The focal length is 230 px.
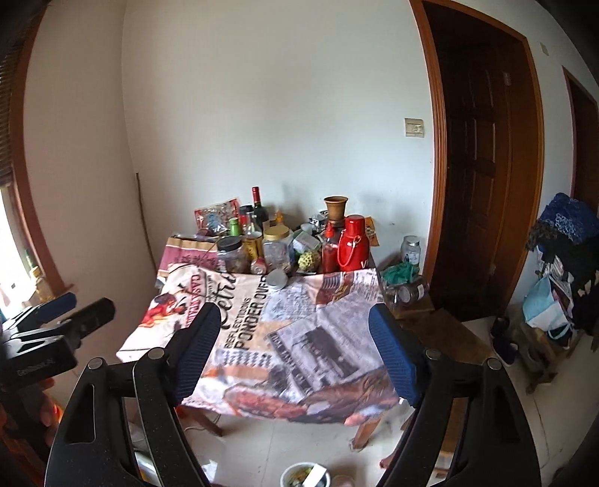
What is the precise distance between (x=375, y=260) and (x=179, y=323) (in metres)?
0.87

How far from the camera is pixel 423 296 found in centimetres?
86.1

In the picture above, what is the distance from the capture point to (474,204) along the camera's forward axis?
50.96 inches

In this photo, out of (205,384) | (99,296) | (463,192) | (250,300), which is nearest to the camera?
(205,384)

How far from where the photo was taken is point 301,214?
98.8 centimetres

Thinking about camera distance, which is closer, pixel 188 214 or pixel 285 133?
pixel 285 133

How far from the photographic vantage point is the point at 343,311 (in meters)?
0.58

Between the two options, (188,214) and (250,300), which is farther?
(188,214)

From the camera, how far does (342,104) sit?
761mm

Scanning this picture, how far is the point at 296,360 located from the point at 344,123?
0.83 metres

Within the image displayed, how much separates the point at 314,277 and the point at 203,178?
0.66m

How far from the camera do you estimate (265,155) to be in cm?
88.8

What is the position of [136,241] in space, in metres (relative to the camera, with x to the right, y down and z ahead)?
(-0.828, -0.036, 1.011)

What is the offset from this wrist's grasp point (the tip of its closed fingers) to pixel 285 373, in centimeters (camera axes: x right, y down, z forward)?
(-1.8, 22.7, 30.2)

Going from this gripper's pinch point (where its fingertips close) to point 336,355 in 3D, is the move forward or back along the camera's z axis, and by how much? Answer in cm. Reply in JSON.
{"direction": "forward", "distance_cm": 32.8}

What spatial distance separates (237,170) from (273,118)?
270 mm

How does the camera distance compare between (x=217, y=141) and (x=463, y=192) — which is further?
(x=463, y=192)

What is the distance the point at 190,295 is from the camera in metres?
0.68

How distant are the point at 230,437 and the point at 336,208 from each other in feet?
3.64

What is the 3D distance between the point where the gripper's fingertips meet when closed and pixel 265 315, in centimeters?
50.1

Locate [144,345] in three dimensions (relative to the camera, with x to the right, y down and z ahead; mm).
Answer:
(-418, 274, 506)

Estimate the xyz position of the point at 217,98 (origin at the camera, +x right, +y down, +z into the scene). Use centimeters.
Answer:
(-31.9, -63.0, 78.5)

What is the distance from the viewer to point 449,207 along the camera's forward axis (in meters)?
1.59

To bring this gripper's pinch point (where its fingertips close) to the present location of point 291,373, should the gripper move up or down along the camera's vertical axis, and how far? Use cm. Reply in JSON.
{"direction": "down", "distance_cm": 22.6}

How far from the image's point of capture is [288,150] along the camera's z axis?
0.87 m

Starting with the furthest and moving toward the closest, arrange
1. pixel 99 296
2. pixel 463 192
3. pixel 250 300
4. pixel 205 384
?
pixel 463 192, pixel 99 296, pixel 250 300, pixel 205 384

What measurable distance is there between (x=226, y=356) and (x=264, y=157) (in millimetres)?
751
